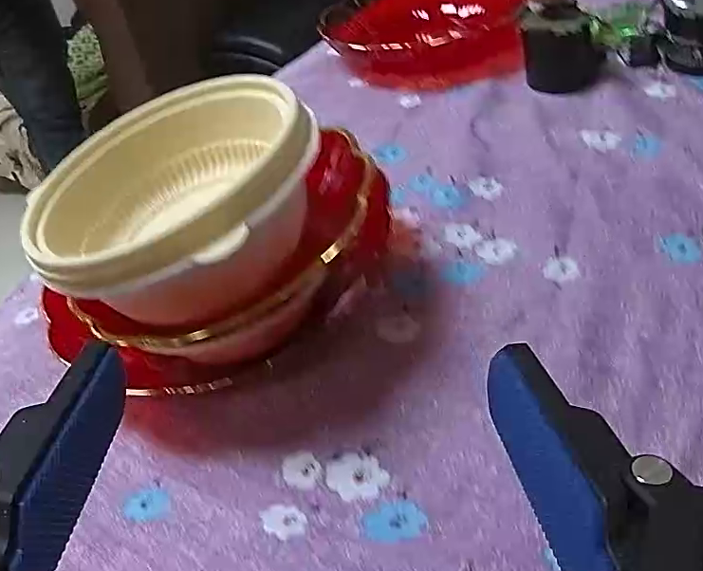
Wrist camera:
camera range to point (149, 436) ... 28 cm.
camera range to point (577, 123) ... 38 cm.
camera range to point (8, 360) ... 33 cm.
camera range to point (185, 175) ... 31 cm.
